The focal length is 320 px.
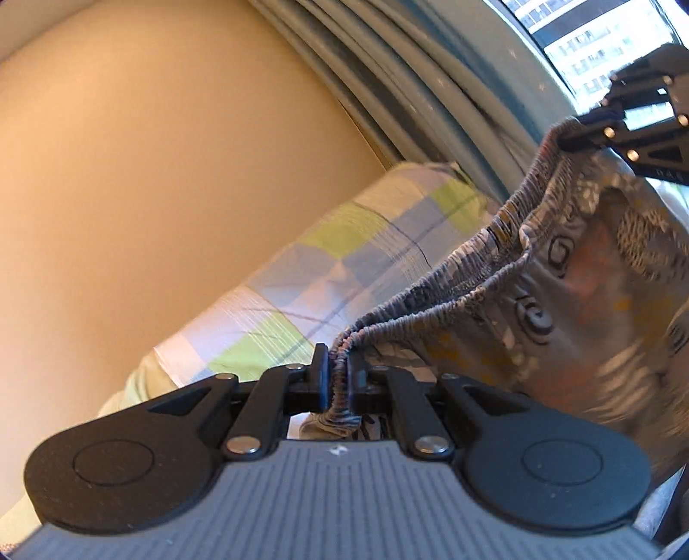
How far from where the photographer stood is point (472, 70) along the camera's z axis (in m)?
0.642

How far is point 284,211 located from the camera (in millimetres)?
872

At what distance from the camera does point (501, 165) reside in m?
0.741

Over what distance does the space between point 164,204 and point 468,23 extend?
2.979 feet

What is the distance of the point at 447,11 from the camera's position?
22.28 inches

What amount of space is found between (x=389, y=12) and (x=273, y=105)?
482 millimetres

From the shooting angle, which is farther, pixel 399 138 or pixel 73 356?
pixel 399 138

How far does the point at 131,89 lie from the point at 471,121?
1029mm

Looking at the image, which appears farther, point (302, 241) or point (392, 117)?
point (392, 117)

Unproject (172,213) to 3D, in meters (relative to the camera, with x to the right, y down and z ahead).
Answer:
(-0.433, -0.162, 0.754)

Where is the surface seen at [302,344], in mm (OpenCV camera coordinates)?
(-64, 123, 565)

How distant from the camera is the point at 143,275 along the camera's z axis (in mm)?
698

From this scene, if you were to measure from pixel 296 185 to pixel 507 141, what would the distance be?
0.602 meters

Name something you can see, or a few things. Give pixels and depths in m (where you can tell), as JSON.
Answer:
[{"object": "patterned shorts", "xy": [581, 276]}, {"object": "bed", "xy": [302, 276], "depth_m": 0.632}]

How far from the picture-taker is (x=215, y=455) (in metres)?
0.056

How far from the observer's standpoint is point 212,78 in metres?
0.859

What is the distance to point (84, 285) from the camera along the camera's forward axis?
2.065 feet

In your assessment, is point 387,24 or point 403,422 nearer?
point 403,422
